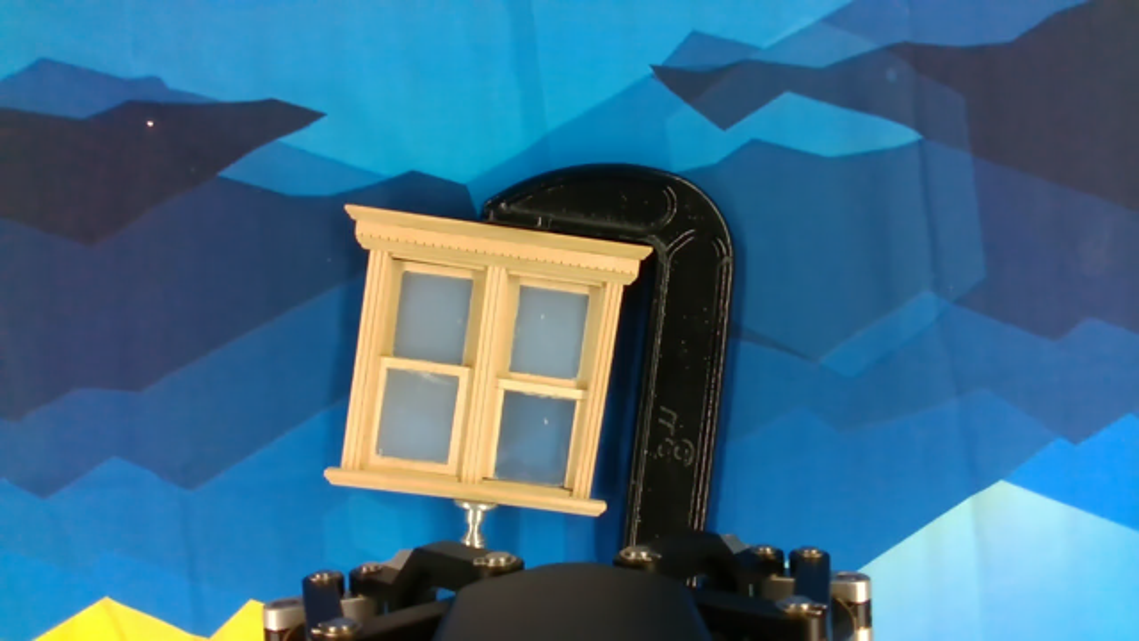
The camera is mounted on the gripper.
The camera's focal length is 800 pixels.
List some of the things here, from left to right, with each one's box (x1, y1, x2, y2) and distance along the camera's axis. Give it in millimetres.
- wooden miniature window: [326, 205, 650, 516]; 429 mm
- black metal c-clamp: [484, 164, 733, 545]; 434 mm

